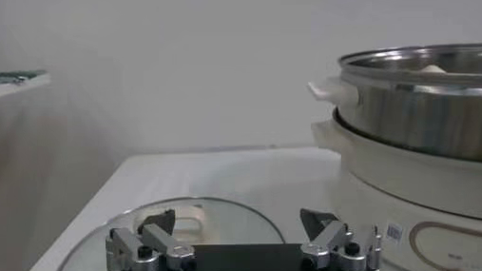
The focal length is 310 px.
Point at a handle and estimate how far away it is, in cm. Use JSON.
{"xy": [335, 90], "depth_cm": 34.3}
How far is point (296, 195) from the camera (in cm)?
51.5
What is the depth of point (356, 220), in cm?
37.3
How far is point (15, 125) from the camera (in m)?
0.748
